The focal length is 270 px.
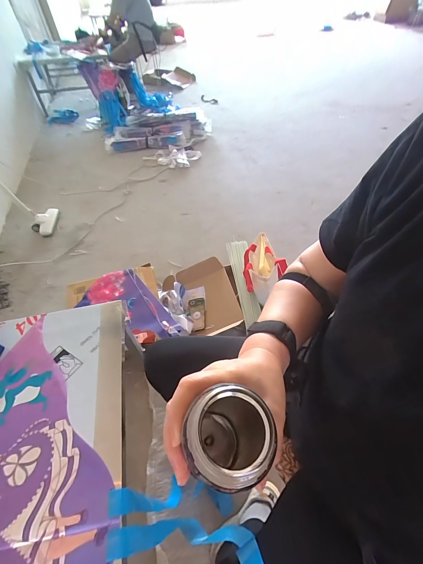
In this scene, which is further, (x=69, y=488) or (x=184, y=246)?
(x=184, y=246)

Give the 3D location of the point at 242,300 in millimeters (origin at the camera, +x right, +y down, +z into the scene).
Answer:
(138, 83, 1178)

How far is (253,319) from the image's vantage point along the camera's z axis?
115.4 cm

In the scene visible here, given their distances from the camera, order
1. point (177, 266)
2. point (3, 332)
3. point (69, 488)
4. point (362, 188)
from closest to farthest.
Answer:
1. point (362, 188)
2. point (69, 488)
3. point (3, 332)
4. point (177, 266)

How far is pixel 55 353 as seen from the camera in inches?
26.36

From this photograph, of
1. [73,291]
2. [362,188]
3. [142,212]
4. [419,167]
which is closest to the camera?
[419,167]

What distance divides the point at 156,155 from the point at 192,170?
309mm

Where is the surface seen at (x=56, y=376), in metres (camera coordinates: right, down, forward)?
(-0.368, 0.225, 0.634)

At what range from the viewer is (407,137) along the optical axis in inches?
9.17

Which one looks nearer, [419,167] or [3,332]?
[419,167]

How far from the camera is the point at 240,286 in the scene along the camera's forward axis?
3.982ft

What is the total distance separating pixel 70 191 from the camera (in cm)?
163.5

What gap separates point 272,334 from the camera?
0.316 metres

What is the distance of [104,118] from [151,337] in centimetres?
220.2

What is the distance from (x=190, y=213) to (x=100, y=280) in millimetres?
722

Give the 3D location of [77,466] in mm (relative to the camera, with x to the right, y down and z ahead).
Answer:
(-264, 363, 524)

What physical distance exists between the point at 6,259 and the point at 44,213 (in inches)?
14.26

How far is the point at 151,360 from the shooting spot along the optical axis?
0.613 m

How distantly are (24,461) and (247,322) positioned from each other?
2.778ft

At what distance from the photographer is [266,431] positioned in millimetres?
168

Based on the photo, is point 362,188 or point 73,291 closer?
point 362,188

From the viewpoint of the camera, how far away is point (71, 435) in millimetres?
558

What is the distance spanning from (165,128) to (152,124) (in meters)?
0.121
